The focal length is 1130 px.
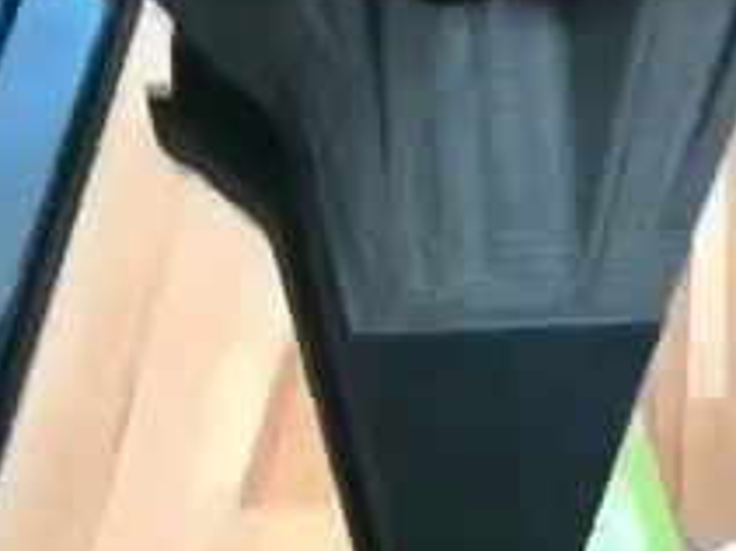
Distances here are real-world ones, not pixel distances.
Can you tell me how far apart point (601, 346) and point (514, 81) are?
2.5cm

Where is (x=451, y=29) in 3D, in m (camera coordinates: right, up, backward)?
(0.008, 0.021, -0.099)

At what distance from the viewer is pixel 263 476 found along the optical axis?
0.310 m

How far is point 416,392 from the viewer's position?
9.9 centimetres

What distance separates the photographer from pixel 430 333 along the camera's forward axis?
99 mm

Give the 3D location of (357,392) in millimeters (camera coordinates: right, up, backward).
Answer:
(-1, -10, -99)

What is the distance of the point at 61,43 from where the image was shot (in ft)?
7.510

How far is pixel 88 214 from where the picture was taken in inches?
16.44

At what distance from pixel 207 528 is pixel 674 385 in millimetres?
135

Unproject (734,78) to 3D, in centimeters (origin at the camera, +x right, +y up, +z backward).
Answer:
(3.3, 1.7, -10.0)

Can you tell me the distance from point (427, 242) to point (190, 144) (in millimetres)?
68

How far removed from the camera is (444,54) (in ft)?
0.325

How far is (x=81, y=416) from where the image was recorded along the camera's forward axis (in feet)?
1.193

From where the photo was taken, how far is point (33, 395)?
382 millimetres

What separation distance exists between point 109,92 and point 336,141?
369 millimetres

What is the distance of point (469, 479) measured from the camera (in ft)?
0.330
